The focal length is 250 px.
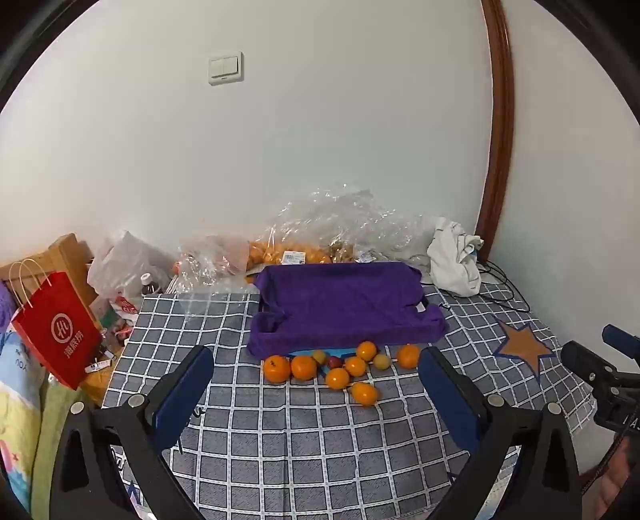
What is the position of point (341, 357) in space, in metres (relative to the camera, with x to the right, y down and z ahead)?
(0.043, 0.132, 0.389)

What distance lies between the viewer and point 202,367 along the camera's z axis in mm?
95

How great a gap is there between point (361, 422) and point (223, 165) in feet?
2.071

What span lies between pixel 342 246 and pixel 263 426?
462 mm

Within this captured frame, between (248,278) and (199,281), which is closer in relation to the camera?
(199,281)

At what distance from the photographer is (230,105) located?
47.2 cm

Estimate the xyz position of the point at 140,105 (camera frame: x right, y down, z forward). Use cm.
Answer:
(-47.7, -46.8, 41.3)

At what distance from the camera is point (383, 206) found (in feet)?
2.170

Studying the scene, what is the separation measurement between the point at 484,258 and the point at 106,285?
3.911 ft

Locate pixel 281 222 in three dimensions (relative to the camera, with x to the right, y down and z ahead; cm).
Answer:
(-8.7, -14.1, 61.7)

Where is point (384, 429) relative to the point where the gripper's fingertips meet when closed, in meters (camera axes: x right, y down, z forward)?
(0.094, 0.171, 0.148)

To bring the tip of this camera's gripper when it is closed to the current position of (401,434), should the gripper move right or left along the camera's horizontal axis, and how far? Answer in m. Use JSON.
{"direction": "right", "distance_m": 0.116}

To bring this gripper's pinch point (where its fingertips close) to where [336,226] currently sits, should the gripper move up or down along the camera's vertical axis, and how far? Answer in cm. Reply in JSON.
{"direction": "up", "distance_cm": 16.9}

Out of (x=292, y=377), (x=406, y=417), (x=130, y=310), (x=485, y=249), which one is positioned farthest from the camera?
(x=485, y=249)

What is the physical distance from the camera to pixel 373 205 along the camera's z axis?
2.099 ft

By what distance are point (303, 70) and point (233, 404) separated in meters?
0.707

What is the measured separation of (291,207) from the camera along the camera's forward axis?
60.8cm

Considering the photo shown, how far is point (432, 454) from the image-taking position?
238mm

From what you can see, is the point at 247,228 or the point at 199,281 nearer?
the point at 199,281

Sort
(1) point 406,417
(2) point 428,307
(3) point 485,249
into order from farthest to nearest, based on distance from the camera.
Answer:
1. (3) point 485,249
2. (2) point 428,307
3. (1) point 406,417

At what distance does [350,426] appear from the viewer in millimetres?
284

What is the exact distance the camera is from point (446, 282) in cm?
50.7

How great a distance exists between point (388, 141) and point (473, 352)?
544 mm

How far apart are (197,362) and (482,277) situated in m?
0.722

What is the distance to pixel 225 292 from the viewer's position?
509 millimetres

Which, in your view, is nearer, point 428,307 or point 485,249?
point 428,307

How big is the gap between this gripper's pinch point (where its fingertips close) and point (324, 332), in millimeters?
267
